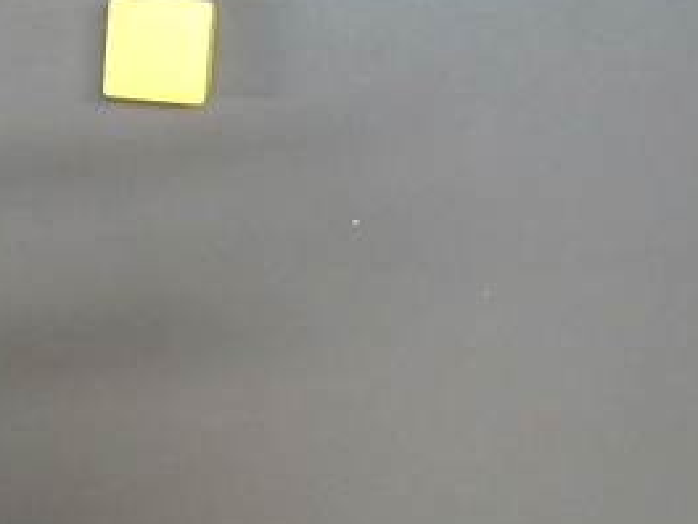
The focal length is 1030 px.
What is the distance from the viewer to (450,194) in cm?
55.4

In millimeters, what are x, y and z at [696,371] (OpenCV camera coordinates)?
(188, 60, 588)

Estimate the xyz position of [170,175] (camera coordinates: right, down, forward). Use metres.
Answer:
(-0.096, -0.046, 0.540)

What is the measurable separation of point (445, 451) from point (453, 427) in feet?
0.048

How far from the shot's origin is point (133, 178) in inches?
21.19

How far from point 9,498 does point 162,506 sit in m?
0.088

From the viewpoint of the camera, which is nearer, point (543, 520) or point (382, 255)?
point (382, 255)

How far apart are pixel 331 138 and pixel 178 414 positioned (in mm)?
175

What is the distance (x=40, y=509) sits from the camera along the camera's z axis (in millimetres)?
576

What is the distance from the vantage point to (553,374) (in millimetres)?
582

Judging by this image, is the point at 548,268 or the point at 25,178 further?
the point at 548,268

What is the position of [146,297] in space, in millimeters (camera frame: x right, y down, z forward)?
(-111, 19, 553)

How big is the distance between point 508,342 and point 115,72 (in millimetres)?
258

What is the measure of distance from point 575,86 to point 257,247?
0.186 meters

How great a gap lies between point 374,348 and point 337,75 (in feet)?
0.492

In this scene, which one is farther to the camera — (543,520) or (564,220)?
(543,520)

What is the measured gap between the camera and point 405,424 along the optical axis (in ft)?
1.909

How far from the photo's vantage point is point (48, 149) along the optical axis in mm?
531

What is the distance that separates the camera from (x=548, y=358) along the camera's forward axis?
579 mm

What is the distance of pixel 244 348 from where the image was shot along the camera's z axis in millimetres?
564

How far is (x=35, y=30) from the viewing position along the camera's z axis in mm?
516
